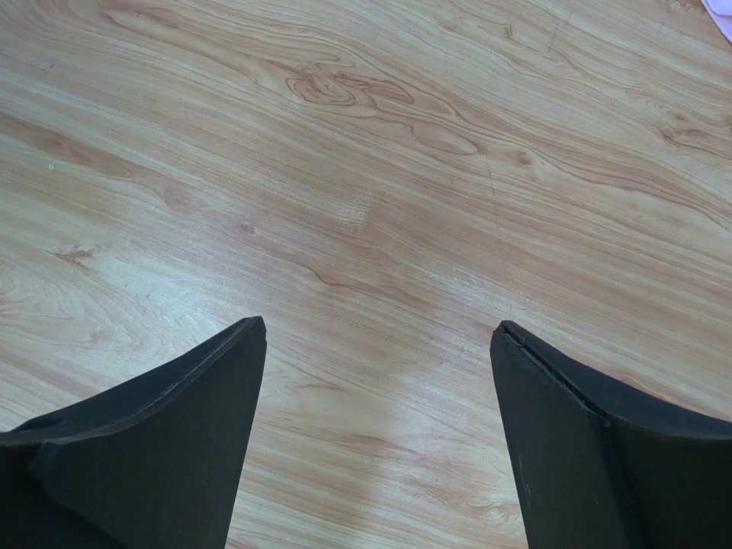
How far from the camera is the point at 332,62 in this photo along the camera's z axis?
31.7cm

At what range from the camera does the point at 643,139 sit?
31.4cm

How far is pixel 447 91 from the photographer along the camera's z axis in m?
0.32

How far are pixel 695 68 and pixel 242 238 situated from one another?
0.32m

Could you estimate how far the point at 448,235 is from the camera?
1.035 feet

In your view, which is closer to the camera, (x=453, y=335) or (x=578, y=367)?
(x=578, y=367)

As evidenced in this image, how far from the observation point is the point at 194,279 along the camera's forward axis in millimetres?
317

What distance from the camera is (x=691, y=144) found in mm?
314

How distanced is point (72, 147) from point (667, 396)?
0.42m

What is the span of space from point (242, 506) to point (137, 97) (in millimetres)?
272

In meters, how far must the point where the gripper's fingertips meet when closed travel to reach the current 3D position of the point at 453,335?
0.17

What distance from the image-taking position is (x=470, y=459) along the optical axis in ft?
1.03

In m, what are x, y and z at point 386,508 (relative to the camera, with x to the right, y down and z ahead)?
(0.013, 0.150, 0.315)

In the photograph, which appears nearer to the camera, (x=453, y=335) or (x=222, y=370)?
(x=222, y=370)

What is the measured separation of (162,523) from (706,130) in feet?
1.22

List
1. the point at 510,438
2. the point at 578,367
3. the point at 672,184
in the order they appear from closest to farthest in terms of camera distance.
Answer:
the point at 578,367 → the point at 510,438 → the point at 672,184

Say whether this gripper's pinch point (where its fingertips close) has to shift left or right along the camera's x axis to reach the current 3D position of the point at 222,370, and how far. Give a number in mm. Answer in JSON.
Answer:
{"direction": "left", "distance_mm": 36}

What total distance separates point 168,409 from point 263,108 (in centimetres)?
26.7

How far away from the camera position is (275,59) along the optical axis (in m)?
0.32

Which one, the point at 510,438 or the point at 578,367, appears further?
the point at 510,438

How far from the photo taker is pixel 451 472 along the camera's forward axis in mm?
315

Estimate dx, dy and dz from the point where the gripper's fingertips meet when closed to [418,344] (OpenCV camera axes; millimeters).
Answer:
(31, 28, 166)

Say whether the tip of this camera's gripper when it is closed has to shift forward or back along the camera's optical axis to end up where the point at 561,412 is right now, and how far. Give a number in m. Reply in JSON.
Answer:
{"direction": "back", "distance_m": 0.059}

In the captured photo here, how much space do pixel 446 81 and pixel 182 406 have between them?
0.28m

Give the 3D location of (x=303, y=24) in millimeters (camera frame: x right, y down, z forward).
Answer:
(-40, -162, 317)

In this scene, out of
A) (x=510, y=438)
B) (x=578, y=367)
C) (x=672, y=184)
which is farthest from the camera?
(x=672, y=184)

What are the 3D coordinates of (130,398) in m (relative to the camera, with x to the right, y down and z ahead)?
(-0.042, 0.022, 0.088)
